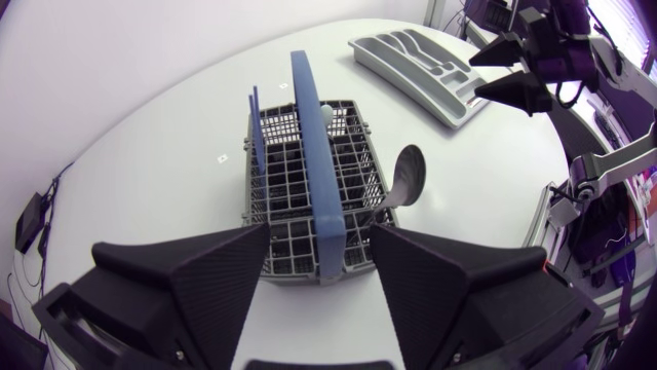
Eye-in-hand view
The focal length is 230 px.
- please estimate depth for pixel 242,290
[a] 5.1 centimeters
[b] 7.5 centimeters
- [b] 7.5 centimeters
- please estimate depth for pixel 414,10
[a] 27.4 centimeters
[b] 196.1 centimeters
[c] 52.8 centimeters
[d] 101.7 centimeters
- [d] 101.7 centimeters
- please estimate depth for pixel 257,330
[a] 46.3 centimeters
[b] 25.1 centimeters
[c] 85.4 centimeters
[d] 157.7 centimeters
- [b] 25.1 centimeters
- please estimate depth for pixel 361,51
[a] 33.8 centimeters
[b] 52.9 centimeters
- [b] 52.9 centimeters
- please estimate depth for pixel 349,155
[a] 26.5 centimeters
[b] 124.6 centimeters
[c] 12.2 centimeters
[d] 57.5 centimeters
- [a] 26.5 centimeters
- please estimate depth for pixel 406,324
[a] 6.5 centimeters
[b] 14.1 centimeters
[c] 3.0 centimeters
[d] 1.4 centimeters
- [a] 6.5 centimeters
